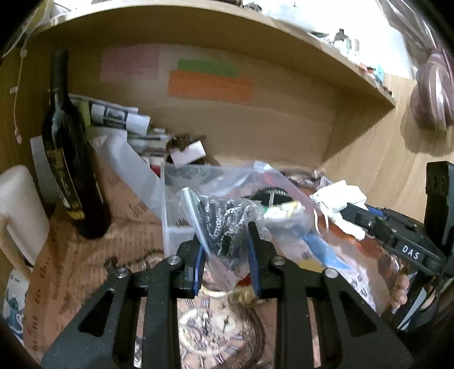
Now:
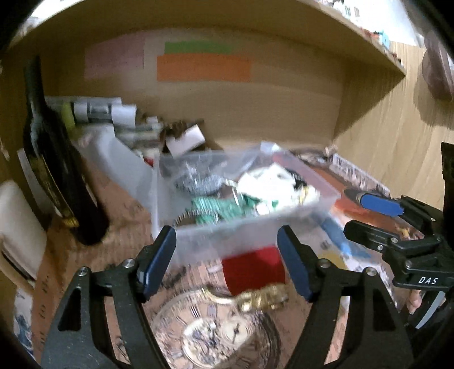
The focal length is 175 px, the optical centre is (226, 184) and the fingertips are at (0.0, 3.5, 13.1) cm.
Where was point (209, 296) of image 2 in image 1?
[203, 290]
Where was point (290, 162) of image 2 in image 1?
[280, 181]
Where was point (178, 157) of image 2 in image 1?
[179, 168]
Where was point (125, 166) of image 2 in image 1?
[133, 170]
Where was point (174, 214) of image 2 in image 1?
[177, 217]
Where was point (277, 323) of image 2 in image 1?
[262, 317]
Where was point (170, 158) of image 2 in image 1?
[173, 167]
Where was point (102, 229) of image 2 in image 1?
[106, 225]
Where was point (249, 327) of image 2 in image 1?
[237, 319]
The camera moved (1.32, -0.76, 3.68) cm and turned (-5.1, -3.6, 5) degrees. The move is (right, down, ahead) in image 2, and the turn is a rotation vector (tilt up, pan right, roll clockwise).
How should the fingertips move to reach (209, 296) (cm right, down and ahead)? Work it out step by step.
In image 1: (203, 290)
Lens distortion: noticeable, but triangulation still works here
With the camera's turn undone = (203, 290) rotated by (5.1, 3.6, -5) degrees = (223, 270)
Shift in y = 270 - 296 = -26 px
Pixels from centre = 270 - 184 = 86 px
Depth = (focal length × move down - pixels from centre × move ahead) / shift = (175 × (-0.76) - 86 × 3.68) / (-26) = (-133 - 316.48) / (-26) = -449.48 / (-26) = 17.3 cm
Right of the camera ≈ -2.0 cm
Down from the camera ≈ 13.1 cm
From the fingertips = (right, down, depth) - fingertips = (-2.0, 13.1, 17.3) - (0.0, 3.5, 13.1) = (-2.0, 9.6, 4.2) cm
If I closed now, would that point be between the fingertips? no
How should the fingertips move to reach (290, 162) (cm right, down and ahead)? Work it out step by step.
In image 1: (280, 181)
Lens distortion: small
With the camera's turn undone = (280, 181) rotated by (5.1, 3.6, -5) degrees = (292, 160)
Shift in x = 292 - 290 = 2 px, too small to triangulate
Estimated depth ≈ 33.1 cm
Right of the camera ≈ 12.7 cm
Down from the camera ≈ -4.4 cm
From the fingertips = (right, down, depth) - fingertips = (12.7, -4.4, 33.1) - (0.0, 3.5, 13.1) = (12.7, -7.9, 20.0) cm
If I closed now, would that point be between the fingertips? no
